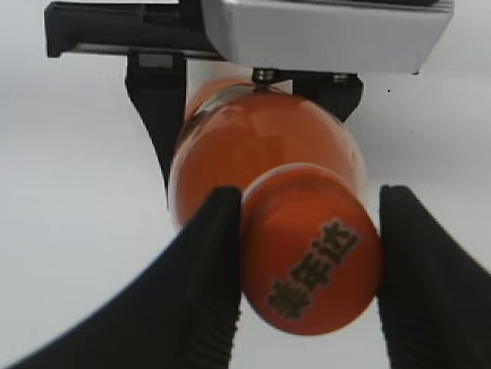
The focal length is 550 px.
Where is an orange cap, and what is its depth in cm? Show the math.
Location: (311, 244)
Edge pixels: (311, 165), (311, 334)
Span in pixels = 334 − 165 = 169 px
Actual span ≈ 3.5 cm
Distance from the camera = focal length × actual span / span in pixels = 550 × 3.5 / 169 = 11.4 cm
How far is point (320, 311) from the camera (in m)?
0.107
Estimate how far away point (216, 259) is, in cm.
9.0
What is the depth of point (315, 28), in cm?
15.6
